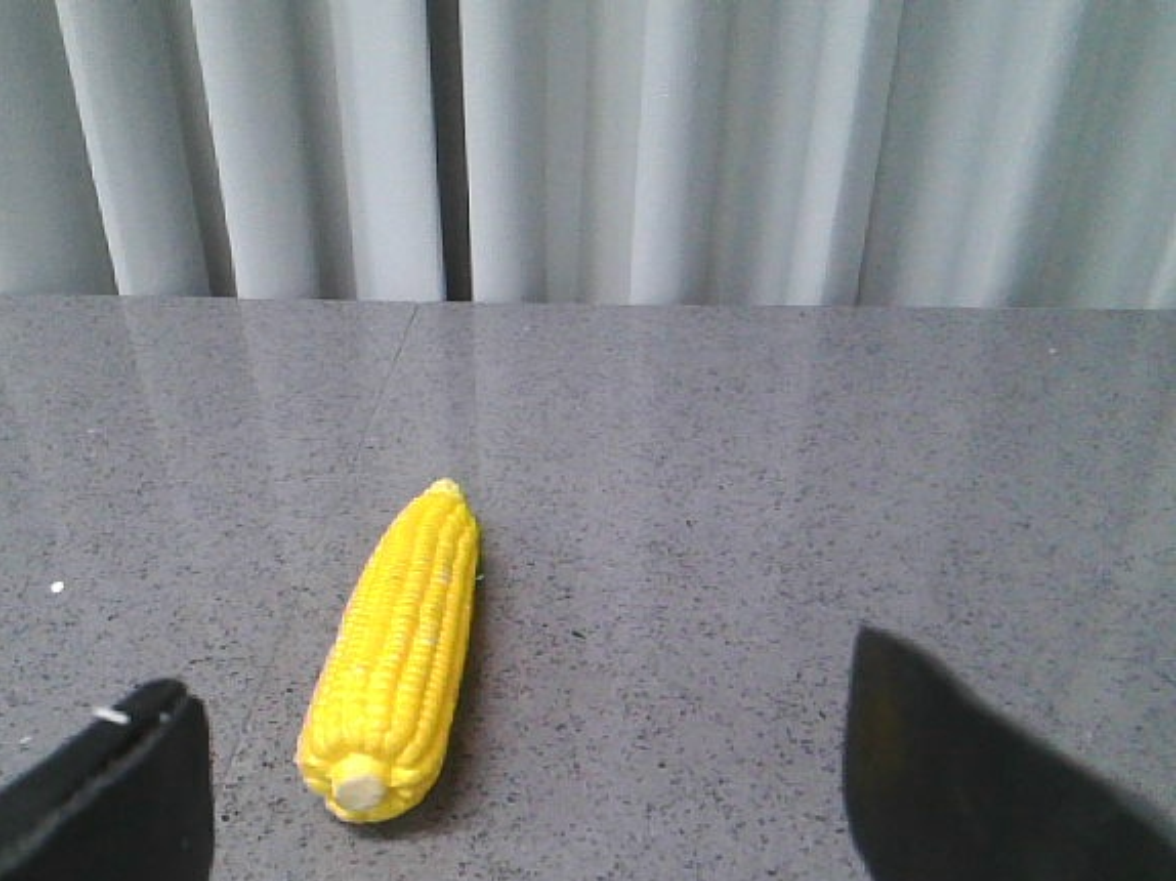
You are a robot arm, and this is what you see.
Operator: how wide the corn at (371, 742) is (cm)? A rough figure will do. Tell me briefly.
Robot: For the corn at (371, 742), the width is 5 cm.
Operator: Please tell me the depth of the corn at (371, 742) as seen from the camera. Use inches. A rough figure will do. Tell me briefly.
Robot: The camera sees the corn at (371, 742) at a depth of 12 in.
